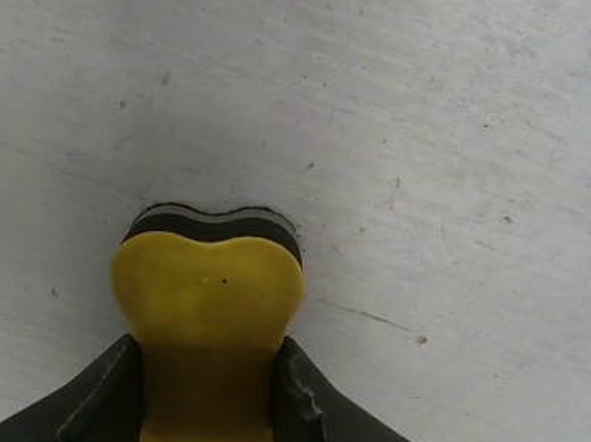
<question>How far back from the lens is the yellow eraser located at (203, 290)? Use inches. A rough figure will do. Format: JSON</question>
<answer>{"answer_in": 5}</answer>
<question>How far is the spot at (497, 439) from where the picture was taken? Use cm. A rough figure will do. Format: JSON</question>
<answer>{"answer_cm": 16}</answer>
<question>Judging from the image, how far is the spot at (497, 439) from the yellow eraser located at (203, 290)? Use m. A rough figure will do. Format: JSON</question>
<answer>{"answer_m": 0.10}</answer>
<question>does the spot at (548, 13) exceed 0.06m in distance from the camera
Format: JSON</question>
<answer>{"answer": true}</answer>
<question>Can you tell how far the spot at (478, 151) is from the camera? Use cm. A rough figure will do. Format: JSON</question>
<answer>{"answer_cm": 13}</answer>
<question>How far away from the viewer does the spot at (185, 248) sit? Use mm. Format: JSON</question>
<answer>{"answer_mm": 118}</answer>
